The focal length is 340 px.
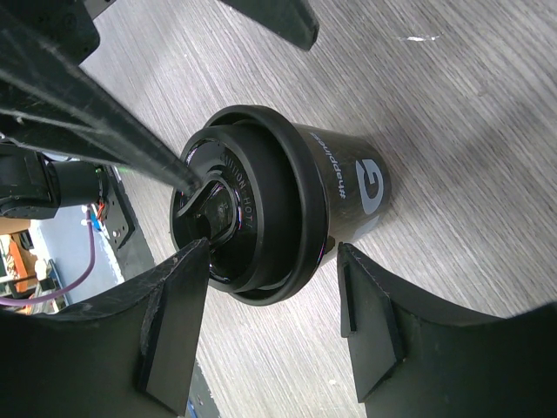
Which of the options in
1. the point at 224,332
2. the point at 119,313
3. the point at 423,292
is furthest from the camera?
the point at 224,332

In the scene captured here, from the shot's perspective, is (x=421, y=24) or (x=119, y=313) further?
(x=421, y=24)

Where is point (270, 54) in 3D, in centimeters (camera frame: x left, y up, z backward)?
(0.7, 11.5, -25.3)

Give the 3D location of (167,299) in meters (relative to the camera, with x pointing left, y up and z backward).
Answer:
(0.030, -0.024, -0.091)

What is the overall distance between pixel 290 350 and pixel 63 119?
0.24m

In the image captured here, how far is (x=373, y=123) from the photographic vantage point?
0.678ft

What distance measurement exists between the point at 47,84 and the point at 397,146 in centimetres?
17.0

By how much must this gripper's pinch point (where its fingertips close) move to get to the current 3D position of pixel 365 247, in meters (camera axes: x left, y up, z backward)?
(-0.059, -0.008, -0.075)

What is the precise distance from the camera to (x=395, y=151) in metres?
0.20

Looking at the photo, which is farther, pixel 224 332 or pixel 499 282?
pixel 224 332

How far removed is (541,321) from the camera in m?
0.04

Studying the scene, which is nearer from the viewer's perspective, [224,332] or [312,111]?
[312,111]

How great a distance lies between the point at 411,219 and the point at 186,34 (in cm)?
26.4

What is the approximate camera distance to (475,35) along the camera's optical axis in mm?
164

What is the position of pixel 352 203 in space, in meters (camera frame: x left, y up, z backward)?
(-0.033, 0.002, -0.155)

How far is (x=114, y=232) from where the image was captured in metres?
0.47

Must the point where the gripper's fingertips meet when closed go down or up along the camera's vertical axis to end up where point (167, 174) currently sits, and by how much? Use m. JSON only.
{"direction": "up", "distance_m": 0.030}

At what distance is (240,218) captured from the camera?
5.25 inches

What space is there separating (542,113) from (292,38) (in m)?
0.12

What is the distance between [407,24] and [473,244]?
12.4 cm

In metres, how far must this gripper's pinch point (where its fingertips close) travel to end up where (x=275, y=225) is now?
0.03

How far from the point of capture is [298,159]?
0.403ft

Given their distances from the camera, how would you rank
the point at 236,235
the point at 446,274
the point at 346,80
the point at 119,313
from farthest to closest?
the point at 346,80, the point at 446,274, the point at 236,235, the point at 119,313

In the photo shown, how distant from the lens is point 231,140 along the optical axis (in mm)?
129

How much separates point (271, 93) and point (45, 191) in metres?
0.33

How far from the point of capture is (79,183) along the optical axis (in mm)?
451

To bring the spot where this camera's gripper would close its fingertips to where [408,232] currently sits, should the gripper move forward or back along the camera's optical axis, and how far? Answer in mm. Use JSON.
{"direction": "forward", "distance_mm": 53}
